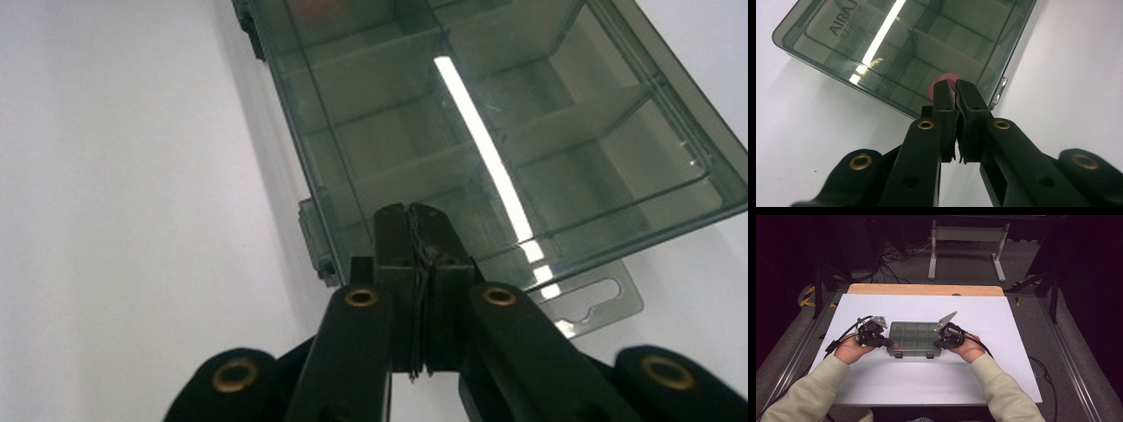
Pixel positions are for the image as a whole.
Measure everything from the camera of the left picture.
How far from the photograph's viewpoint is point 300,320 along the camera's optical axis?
151mm

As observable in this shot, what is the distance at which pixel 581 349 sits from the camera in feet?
0.480

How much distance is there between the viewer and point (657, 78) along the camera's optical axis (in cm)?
13.5

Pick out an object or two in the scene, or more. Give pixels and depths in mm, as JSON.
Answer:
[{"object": "box", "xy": [501, 115], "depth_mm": 174}]

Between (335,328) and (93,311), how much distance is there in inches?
5.54

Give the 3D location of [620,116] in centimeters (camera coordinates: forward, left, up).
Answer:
(15.3, -10.0, 3.9)

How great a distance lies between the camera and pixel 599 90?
0.168m

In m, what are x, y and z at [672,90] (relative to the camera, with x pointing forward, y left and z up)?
(0.131, -0.104, 0.042)

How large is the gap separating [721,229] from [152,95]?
0.859 feet

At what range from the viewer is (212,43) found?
0.194 m

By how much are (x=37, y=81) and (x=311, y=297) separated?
0.576 feet

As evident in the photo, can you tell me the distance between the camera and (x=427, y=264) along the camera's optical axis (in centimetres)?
7.9

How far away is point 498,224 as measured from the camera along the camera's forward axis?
0.155 m

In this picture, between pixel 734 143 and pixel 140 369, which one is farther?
pixel 140 369

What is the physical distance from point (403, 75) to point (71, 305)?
16.5 centimetres

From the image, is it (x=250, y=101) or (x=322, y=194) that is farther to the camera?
(x=250, y=101)

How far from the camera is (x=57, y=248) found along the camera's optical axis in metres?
0.162

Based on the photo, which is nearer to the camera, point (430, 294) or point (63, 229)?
point (430, 294)
